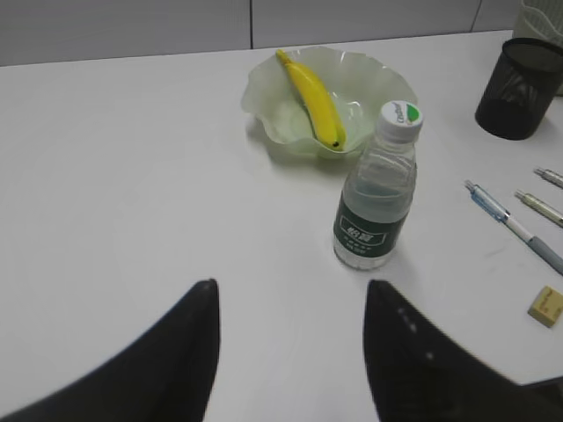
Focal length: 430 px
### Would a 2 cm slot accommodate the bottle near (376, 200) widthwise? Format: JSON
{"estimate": false}

